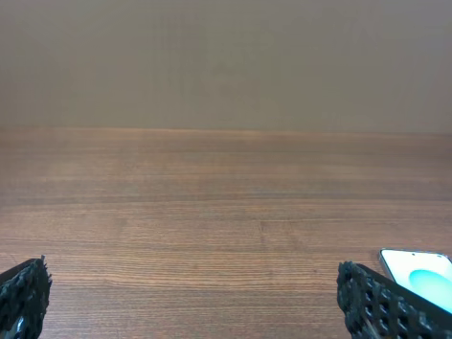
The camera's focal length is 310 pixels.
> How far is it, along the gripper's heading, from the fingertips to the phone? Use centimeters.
approx. 16.2 centimeters
